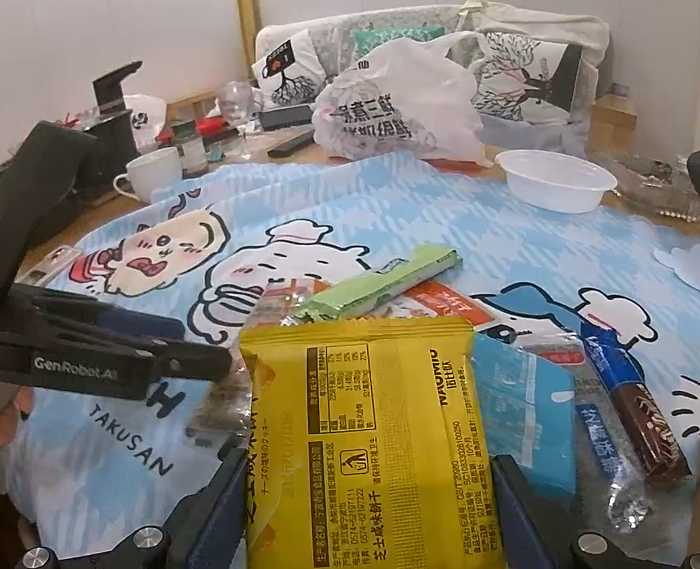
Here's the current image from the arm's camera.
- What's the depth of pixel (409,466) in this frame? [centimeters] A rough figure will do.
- I'd say 10 centimeters.
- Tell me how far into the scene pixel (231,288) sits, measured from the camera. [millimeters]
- It's about 312 millimeters away.
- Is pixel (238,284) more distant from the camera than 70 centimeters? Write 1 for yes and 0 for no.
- 0
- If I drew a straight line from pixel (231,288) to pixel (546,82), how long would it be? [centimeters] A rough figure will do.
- I get 145 centimeters.
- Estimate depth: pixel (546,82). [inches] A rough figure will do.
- Estimated at 49 inches.
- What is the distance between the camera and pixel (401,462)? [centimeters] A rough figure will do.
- Estimated at 10 centimeters.
